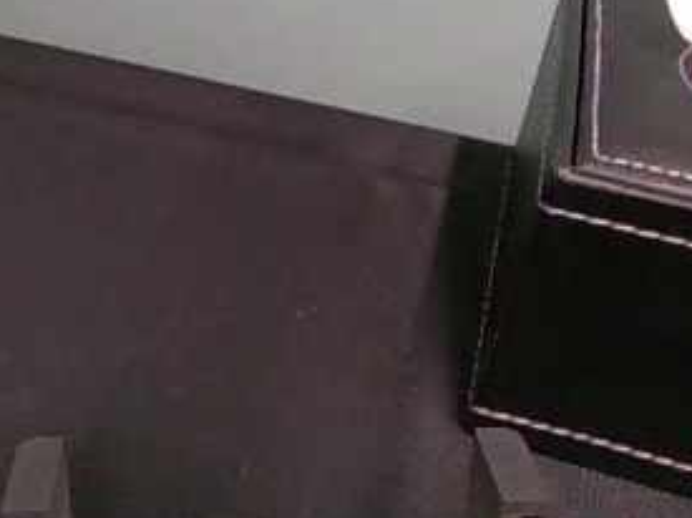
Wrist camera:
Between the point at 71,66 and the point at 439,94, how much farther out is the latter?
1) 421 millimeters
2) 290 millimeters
2)
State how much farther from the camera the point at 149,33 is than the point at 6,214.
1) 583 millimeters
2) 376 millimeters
2)
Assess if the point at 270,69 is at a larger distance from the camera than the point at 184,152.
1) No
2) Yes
2)
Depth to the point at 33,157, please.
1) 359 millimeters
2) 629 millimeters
1)
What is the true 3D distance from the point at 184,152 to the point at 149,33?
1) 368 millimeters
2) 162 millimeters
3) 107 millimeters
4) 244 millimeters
1)
